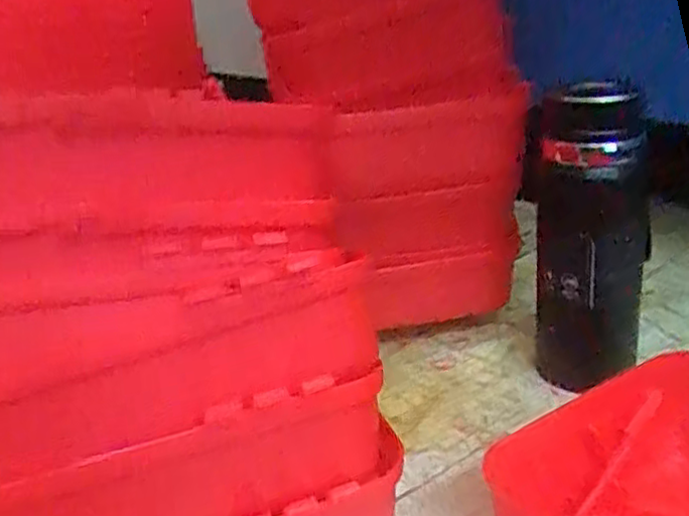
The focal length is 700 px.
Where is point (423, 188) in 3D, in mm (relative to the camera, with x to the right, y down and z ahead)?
(68, -59, 602)

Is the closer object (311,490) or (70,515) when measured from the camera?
(70,515)

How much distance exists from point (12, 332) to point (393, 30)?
0.419 metres

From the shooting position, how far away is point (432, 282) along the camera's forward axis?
2.073 ft

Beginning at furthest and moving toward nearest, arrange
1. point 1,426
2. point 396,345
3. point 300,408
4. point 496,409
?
point 396,345
point 496,409
point 300,408
point 1,426

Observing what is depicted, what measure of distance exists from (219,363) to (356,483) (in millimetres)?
106

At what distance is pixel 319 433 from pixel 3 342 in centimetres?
16.4

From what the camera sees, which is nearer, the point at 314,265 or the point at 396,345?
the point at 314,265

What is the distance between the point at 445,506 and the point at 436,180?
0.267m

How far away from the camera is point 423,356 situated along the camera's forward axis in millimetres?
659

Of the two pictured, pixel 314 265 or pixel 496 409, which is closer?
pixel 314 265

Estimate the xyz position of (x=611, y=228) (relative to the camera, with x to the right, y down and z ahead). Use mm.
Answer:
(204, -23, 533)

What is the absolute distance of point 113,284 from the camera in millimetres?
343

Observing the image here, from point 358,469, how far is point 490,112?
1.098 ft

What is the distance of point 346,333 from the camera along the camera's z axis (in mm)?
371

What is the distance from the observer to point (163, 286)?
1.138ft

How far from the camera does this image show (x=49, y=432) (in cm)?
33.2

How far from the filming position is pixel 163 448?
0.347m

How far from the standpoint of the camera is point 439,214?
2.018 feet

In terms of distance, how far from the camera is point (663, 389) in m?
0.453

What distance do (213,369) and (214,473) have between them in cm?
5.5

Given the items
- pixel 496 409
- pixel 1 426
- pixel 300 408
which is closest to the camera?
pixel 1 426

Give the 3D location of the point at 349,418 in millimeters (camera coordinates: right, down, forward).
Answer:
(2, 87, 379)
